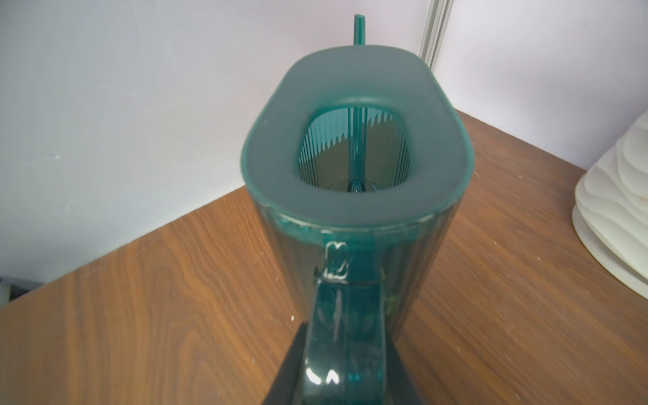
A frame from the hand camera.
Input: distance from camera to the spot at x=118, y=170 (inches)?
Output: 10.5 in
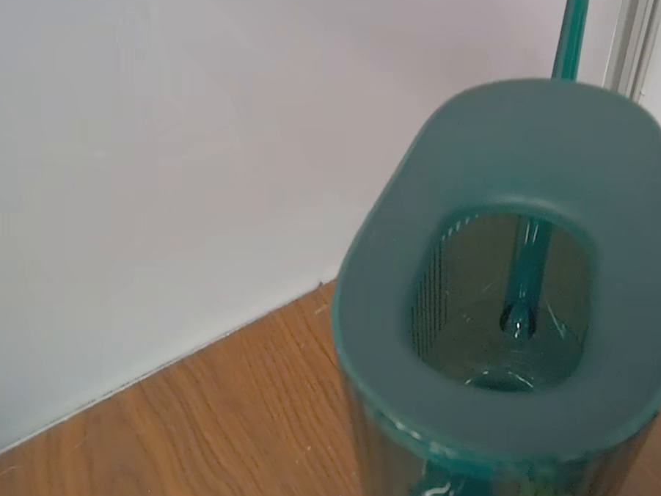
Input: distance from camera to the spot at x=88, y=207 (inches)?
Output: 13.3 in
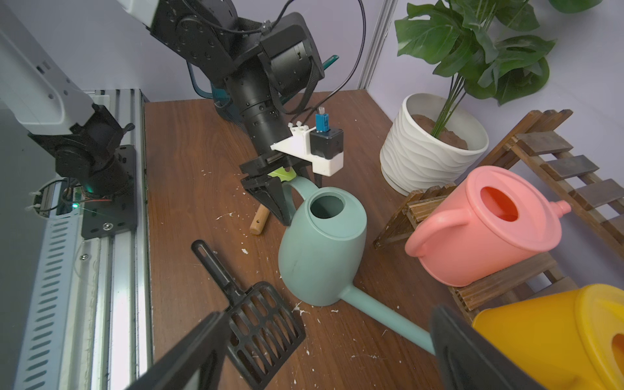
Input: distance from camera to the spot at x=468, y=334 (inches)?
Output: 2.8 in
